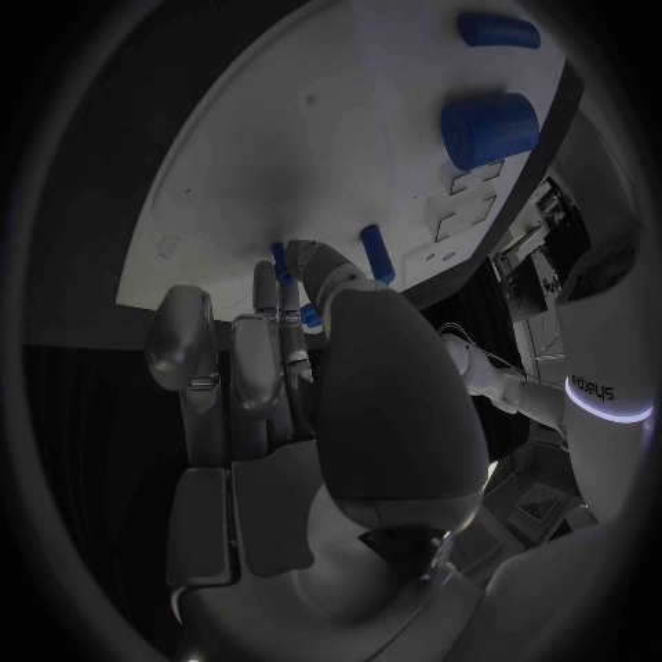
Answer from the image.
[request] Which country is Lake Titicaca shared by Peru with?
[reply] Bolivia
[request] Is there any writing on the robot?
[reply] Yes, there is lettering on its white body.
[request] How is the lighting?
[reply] Dim, with dark edges
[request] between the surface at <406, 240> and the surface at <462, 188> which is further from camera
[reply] the surface at <406, 240>
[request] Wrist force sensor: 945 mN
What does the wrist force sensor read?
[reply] The wrist force sensor reads 945 mN.
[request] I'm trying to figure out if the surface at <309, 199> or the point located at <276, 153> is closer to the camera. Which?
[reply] the point located at <276, 153>
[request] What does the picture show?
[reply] A robotic hand reaches over a white table with several blue objects on it, seen through a wide-angle lens.
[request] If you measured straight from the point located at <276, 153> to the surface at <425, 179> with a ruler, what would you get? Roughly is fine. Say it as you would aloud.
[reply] twelve centimetres
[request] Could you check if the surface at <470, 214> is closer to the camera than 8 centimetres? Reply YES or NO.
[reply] NO
